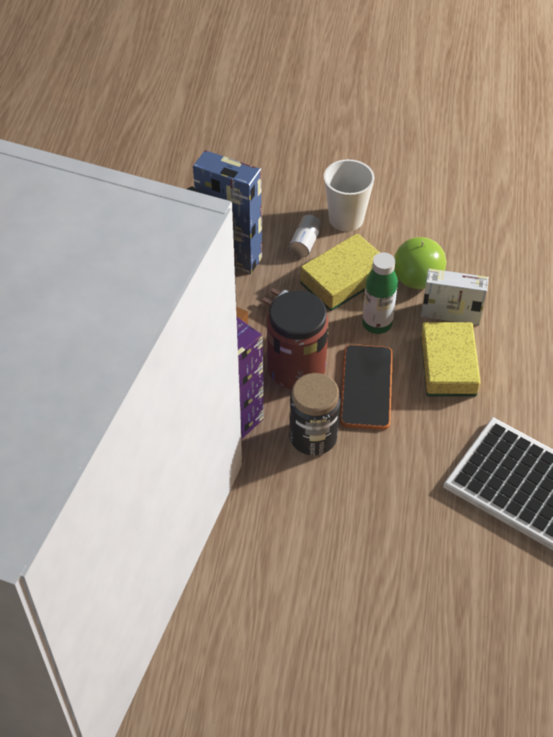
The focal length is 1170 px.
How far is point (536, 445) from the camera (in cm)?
156.2
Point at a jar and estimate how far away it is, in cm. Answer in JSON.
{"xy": [296, 337], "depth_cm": 154.3}
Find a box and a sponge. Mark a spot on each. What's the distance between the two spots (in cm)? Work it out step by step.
Box: pixel (454, 296), depth ~ 167.0 cm
Sponge: pixel (339, 271), depth ~ 172.2 cm
Gap across the image ~ 16.6 cm
Depth gap = 172.2 - 167.0 = 5.2 cm
Distance = sqrt(gap across the image**2 + depth gap**2) = sqrt(16.6**2 + 5.2**2) = 17.4 cm
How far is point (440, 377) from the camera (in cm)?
160.9
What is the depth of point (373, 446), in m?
1.580
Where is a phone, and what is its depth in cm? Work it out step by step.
Position in the image: (366, 387)
Edge pixels: (343, 385), (391, 388)
Apparent size = sqrt((391 - 343)**2 + (388 - 385)**2) = 48 px
True size ~ 6.7 cm
Distance = focal length * true size / apparent size = 1170 * 6.7 / 48 = 163.3 cm
